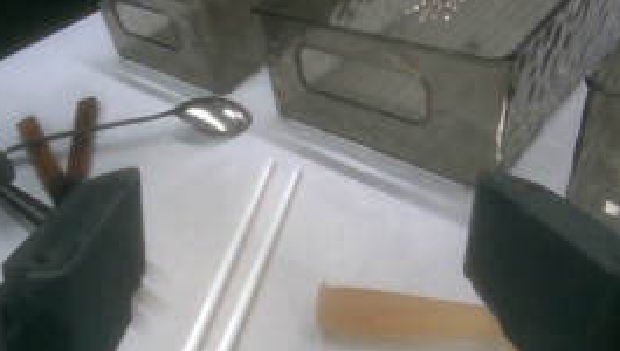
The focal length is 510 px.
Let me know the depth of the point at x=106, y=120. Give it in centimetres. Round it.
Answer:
Approximately 37 centimetres.
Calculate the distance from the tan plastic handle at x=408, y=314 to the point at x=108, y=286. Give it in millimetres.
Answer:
Around 150 millimetres.
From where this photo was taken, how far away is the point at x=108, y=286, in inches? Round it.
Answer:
3 inches, roughly.
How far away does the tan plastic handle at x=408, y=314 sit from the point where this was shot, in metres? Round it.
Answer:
Depth: 0.21 metres.
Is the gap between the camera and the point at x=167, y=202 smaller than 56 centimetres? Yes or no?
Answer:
yes
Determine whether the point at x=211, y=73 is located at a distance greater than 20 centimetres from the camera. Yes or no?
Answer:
yes
